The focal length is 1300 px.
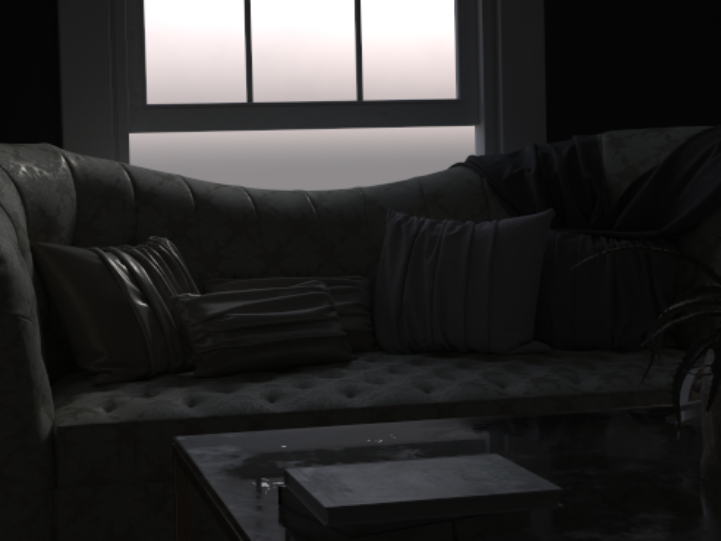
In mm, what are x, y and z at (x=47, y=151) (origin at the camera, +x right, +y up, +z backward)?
(-970, 368, -3956)

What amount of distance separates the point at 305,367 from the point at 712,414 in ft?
6.74

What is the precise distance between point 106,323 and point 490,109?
2006 mm

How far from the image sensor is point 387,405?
11.0 ft

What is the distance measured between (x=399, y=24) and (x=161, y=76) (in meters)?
0.94

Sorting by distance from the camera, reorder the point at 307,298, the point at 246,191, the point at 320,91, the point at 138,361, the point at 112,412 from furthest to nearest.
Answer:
the point at 320,91 → the point at 246,191 → the point at 307,298 → the point at 138,361 → the point at 112,412

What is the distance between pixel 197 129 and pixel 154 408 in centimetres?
174

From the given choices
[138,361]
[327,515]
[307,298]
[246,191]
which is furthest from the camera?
[246,191]

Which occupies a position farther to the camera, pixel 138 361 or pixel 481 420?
pixel 138 361

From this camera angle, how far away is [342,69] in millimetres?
4925

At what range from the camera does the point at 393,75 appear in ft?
16.3

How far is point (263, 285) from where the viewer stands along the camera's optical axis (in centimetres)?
408

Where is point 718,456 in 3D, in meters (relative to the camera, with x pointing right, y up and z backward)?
(0.49, -0.25, -1.84)

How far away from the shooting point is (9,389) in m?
3.07

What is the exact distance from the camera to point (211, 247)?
4.14 meters

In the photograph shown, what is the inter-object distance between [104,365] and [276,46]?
173 cm

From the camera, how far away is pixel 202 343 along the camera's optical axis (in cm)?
364

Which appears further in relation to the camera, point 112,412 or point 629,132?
point 629,132

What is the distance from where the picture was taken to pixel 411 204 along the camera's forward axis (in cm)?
440

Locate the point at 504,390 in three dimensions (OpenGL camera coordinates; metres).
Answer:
(0.38, -0.31, -3.49)

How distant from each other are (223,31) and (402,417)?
200cm

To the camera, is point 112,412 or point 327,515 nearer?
point 327,515

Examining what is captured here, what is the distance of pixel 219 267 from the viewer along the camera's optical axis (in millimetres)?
4131
